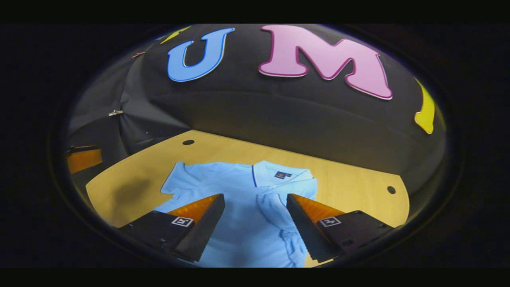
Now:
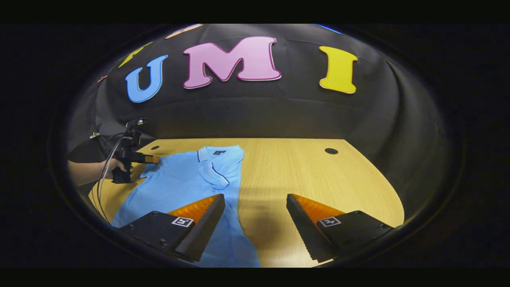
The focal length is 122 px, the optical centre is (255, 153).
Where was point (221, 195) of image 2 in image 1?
on the gripper
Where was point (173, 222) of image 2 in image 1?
on the gripper
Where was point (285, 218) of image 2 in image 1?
hidden
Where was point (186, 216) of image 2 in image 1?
on the gripper
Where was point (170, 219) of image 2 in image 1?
on the gripper
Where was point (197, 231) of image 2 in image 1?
on the gripper
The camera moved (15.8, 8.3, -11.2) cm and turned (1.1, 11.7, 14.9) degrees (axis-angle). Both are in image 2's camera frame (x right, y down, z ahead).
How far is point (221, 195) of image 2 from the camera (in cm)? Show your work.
Same point in image 1: it moves with the camera, so can't triangulate
Depth ~ 14.2 cm
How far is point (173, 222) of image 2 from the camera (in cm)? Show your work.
Same point in image 1: it moves with the camera, so can't triangulate
Depth ~ 5.8 cm
